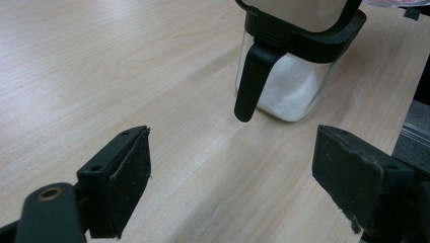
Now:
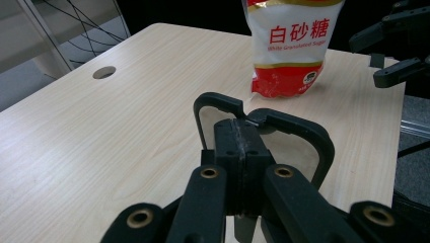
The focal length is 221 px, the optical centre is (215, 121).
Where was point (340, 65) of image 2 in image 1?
[373, 11]
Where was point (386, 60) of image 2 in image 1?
[421, 15]
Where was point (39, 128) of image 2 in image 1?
out of view
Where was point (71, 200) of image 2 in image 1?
[82, 54]
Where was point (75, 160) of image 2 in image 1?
[89, 27]
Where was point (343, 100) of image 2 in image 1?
[372, 36]
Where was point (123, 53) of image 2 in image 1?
out of view
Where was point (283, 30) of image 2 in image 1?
out of view
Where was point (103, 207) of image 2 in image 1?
[116, 64]
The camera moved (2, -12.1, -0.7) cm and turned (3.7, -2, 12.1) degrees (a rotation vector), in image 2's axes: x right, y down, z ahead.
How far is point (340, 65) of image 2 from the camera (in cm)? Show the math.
Same point in image 1: (373, 11)
Lens distortion: small
With the camera's turn undone = (373, 11) rotated by (-3.7, 2, -12.1) degrees = (354, -5)
Shift in y = -5 - 65 = -70 px
Pixels from centre = -5 - 121 = -126 px
Depth = (focal length * move down - pixels from centre * move ahead) / shift = (221 * (-12.1) - (-126) * (-0.7)) / (-70) = (-2674.1 - 88.2) / (-70) = -2762.3 / (-70) = 39.5 cm
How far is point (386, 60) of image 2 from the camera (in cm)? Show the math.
Same point in image 1: (421, 15)
Lens distortion: small
With the camera's turn undone = (421, 15) rotated by (-3.7, 2, -12.1) degrees = (403, -12)
Shift in y = -12 - 60 = -72 px
Pixels from centre = -12 - 121 = -133 px
Depth = (focal length * move down - pixels from centre * move ahead) / shift = (221 * (-12.1) - (-133) * (-0.7)) / (-72) = (-2674.1 - 93.1) / (-72) = -2767.2 / (-72) = 38.4 cm
